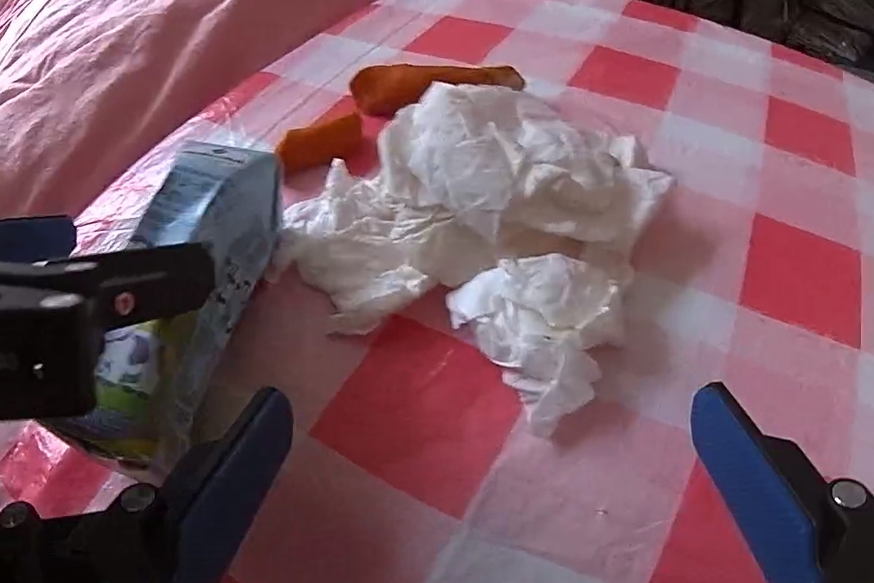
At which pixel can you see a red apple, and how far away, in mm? not in the image
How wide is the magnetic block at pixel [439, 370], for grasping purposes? not found
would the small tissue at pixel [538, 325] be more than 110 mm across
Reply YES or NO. NO
